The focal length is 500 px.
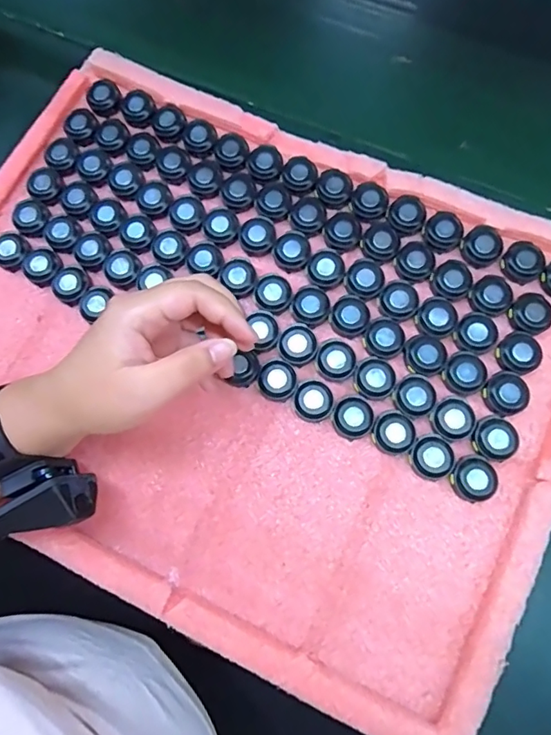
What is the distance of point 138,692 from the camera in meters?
0.365

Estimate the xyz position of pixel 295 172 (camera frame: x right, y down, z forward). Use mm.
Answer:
(16, -157, 405)

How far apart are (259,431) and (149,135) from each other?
0.267 m

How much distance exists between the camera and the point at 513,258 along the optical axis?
38.2 centimetres

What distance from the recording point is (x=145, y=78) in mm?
439

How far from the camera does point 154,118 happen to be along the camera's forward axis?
42.7cm

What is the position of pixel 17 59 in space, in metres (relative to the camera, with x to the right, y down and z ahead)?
(-0.253, -0.301, 0.486)

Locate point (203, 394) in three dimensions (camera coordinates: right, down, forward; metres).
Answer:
(-0.055, 0.021, 0.380)

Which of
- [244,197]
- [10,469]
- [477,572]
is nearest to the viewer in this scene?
[10,469]

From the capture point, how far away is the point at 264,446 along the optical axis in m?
0.367

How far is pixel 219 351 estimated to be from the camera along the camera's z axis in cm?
27.3

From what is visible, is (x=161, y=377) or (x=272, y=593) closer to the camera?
(x=161, y=377)

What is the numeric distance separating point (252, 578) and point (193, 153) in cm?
34.0

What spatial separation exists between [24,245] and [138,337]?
0.208 meters

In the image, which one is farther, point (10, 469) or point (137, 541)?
point (137, 541)

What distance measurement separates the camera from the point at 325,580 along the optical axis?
0.343 metres

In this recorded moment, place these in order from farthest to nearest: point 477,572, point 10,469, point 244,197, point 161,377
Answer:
point 244,197
point 477,572
point 10,469
point 161,377

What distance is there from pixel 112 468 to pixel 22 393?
101 millimetres

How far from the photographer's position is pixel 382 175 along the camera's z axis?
15.92 inches

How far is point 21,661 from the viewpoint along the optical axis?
0.370 m

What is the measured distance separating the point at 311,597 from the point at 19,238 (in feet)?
1.160

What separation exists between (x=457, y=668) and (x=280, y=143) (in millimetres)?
409

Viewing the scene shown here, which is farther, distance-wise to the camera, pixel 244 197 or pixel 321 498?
pixel 244 197
